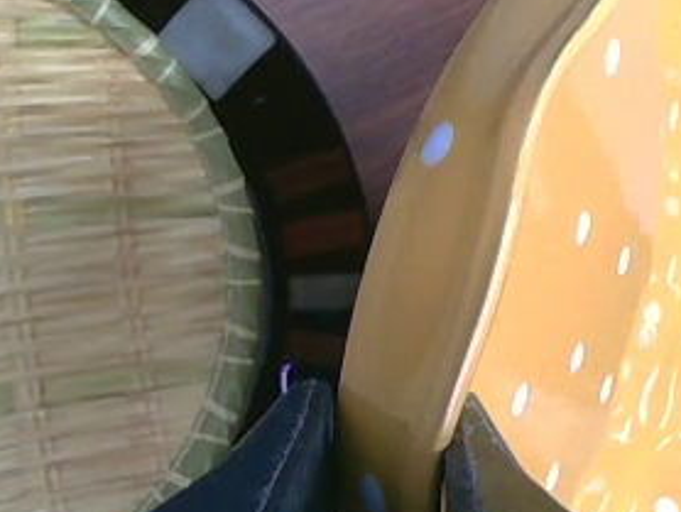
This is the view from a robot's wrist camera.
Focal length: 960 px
Please tell me the depth of the point at x=241, y=143 as seen from the camera. 28.8 centimeters
Tell me the distance between the camera and the point at x=469, y=300. 11.9 centimeters
Find the depth of the point at x=224, y=329. 26.8 centimeters
I'm checking: the point at x=532, y=101 further than 9 centimeters from the camera? yes
is the camera less than 12 centimeters away from the point at x=229, y=442 no
